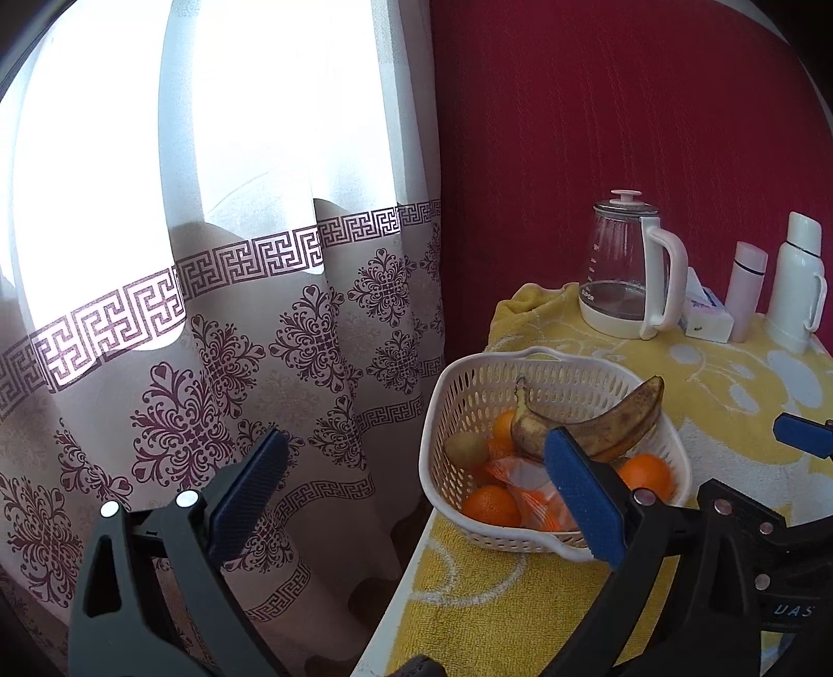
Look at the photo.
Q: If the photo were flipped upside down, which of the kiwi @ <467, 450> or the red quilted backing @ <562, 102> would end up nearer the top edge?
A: the kiwi
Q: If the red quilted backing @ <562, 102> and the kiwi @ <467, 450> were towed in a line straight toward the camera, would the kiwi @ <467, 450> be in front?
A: yes
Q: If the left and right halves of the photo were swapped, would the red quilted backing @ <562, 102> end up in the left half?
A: yes
